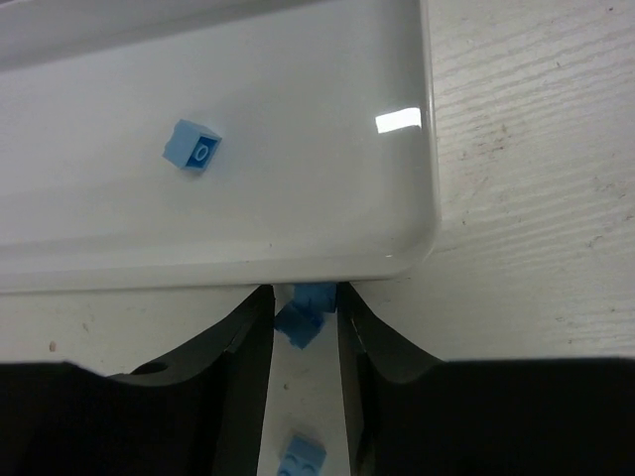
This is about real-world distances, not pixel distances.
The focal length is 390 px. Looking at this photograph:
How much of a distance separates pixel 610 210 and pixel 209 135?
0.465 feet

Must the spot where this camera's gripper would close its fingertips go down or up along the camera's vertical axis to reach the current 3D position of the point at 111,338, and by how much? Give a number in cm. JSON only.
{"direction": "down", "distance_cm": 2.7}

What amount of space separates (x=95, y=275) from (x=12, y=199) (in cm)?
5.6

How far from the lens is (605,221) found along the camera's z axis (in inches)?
5.06

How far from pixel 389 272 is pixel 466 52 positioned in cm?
8.2

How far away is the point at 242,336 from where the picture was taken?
9.3cm

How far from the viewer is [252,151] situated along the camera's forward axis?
6.06 inches

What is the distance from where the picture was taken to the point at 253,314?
10.9cm

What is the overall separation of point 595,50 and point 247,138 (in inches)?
4.80

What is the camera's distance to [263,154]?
153 mm

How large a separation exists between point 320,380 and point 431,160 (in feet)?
0.32

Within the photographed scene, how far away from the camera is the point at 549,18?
0.13 m

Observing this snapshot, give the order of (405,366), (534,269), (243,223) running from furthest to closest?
(243,223)
(534,269)
(405,366)

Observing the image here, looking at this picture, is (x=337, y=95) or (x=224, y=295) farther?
(x=224, y=295)

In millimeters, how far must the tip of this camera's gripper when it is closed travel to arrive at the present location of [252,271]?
26

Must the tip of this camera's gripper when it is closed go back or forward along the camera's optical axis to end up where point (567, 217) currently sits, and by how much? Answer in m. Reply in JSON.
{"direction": "back", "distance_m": 0.018}

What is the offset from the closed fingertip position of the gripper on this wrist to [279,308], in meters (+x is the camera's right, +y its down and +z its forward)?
(-0.011, 0.009, 0.012)

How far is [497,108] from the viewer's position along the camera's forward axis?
13.3 cm

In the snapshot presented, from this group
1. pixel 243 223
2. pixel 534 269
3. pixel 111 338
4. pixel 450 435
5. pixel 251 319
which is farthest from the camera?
pixel 111 338

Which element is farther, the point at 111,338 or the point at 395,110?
the point at 111,338

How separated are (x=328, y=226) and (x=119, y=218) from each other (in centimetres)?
9.5

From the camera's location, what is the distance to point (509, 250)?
13.7cm

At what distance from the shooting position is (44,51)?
167mm

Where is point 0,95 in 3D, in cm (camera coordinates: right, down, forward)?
(-14.8, -6.7, 18.0)

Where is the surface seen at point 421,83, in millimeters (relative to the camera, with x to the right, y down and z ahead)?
(36, -55, 136)

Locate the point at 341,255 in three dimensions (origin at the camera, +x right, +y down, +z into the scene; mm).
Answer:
(8, 6, 150)
